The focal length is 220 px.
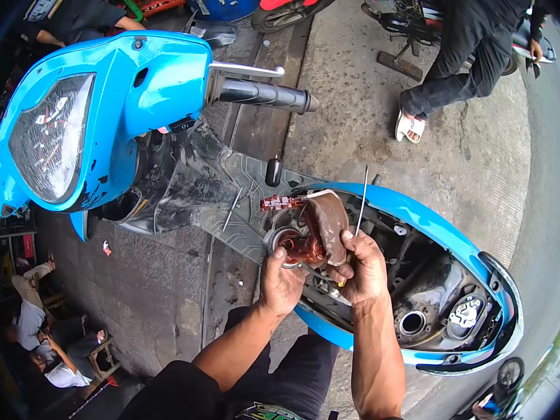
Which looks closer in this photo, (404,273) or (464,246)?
(464,246)

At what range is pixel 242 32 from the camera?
1.012 meters

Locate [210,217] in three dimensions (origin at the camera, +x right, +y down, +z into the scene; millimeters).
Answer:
(-295, 30, 880)

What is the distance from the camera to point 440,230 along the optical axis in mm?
408

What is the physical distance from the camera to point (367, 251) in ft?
0.884

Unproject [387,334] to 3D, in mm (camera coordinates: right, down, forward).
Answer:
(163, 191, 259)

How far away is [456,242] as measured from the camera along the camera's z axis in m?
0.385

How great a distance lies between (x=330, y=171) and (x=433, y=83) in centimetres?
71.6

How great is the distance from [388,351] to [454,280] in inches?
10.86

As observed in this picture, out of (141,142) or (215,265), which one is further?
(215,265)

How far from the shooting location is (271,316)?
321mm

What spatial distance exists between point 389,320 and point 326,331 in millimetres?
260

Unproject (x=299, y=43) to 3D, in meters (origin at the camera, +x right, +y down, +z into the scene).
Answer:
(0.112, -1.029, 1.041)

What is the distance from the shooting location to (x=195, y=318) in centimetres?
115.9

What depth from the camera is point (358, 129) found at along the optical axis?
1039 mm

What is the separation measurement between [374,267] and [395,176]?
939 mm

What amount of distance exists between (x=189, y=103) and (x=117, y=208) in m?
0.509

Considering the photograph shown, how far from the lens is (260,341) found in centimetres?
32.4

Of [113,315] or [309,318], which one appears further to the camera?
[113,315]

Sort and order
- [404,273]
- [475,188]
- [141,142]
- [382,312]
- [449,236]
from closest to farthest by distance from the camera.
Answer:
[382,312]
[141,142]
[449,236]
[404,273]
[475,188]

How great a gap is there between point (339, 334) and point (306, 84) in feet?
3.799

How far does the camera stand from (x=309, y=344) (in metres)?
0.642

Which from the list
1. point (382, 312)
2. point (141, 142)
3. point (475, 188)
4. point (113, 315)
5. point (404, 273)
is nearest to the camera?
point (382, 312)
